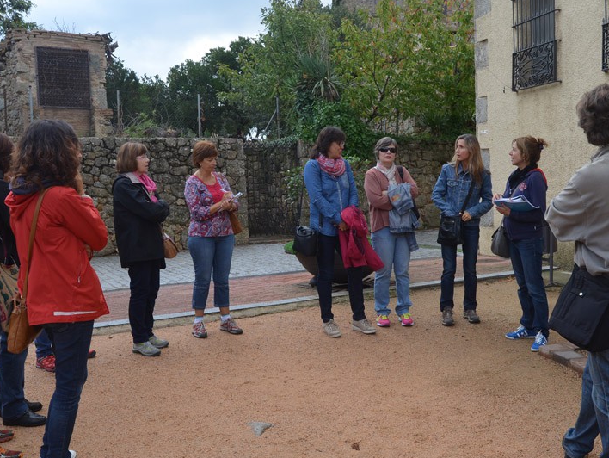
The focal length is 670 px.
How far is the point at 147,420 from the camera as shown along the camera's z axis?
14.0ft

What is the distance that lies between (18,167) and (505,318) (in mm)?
4867

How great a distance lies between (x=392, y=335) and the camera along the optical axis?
6054mm

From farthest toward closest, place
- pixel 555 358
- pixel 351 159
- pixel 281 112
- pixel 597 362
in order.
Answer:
pixel 281 112 > pixel 351 159 > pixel 555 358 > pixel 597 362

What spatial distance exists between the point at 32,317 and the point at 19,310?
23 cm

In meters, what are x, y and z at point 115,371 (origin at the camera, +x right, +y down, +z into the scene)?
(-1.48, 1.12, 5.27)

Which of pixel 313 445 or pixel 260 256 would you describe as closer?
pixel 313 445

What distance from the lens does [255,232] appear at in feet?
54.4

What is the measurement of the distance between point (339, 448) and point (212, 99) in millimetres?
33448

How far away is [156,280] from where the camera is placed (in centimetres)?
568

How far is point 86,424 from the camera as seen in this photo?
4.20 m

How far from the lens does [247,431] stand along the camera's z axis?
158 inches

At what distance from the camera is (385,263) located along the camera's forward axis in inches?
248

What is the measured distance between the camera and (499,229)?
5.99 meters

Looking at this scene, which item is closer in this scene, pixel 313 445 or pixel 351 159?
pixel 313 445

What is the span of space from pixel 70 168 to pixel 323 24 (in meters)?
18.7

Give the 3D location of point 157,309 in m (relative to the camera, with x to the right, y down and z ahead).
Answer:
(-1.65, 0.91, 7.58)

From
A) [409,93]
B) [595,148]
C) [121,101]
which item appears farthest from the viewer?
[121,101]

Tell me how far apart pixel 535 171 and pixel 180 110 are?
31671 mm

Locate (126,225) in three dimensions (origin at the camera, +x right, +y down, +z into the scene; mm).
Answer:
(-1451, -23, 5499)

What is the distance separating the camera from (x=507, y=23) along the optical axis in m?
9.63

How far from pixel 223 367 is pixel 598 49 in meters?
5.85

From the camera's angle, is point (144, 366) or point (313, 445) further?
point (144, 366)
